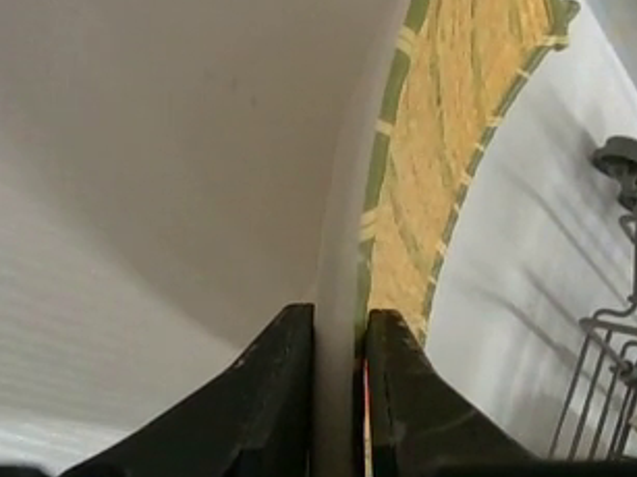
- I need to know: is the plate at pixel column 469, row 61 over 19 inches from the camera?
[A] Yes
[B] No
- [B]
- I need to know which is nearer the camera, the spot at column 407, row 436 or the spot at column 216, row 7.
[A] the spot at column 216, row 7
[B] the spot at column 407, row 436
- [B]
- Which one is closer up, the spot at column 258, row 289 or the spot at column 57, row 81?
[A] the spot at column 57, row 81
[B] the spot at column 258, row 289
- [A]
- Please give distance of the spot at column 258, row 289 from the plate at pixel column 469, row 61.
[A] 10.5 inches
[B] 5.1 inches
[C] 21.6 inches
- [B]
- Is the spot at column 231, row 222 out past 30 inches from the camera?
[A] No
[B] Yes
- [A]
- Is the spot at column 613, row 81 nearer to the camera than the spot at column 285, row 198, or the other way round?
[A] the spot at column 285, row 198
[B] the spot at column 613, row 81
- [A]
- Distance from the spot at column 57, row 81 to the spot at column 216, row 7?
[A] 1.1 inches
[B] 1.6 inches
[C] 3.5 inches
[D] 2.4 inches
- [D]
